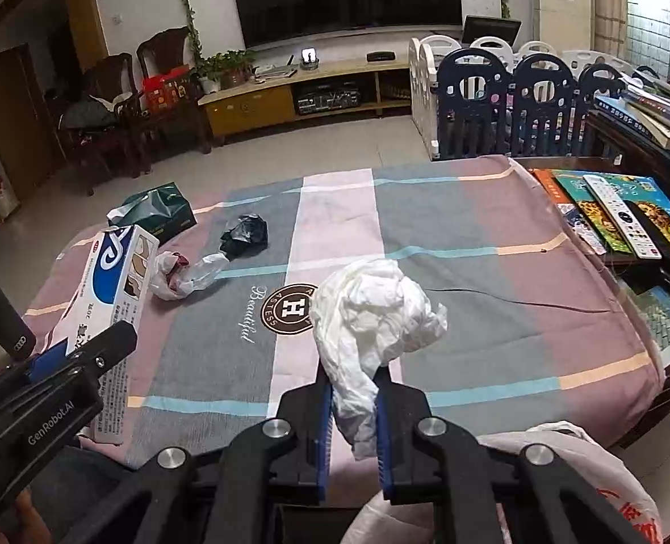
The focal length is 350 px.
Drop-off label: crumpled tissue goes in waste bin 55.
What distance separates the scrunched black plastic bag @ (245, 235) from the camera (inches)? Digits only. 19.6
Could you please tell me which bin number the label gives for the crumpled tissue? The label gives waste bin 55 for the crumpled tissue.
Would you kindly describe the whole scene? A gripper works over a table covered with a striped cloth in a living room, with a box and some crumpled bags lying on the left side. Behind the table are a low wooden cabinet, a large dark screen, chairs and a plastic play fence. Books and a remote control rest on the right.
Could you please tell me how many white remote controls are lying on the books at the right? There is one white remote control on the books.
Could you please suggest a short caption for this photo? Robot gripper tidying a living room table
